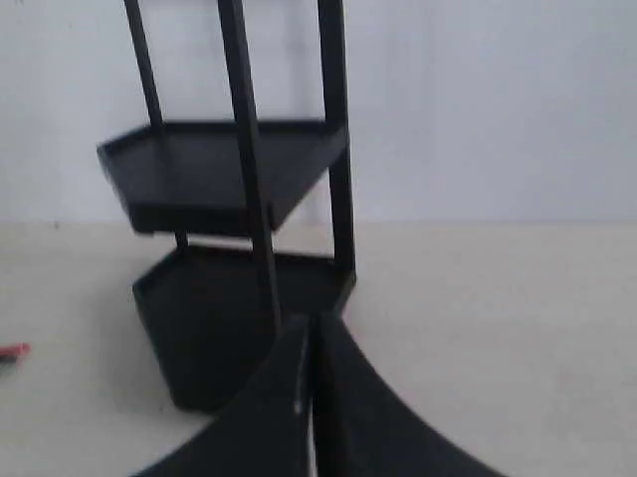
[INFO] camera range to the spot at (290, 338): 10.0 cm
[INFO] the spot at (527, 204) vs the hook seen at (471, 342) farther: Not in frame
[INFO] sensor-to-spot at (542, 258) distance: 58.3 cm
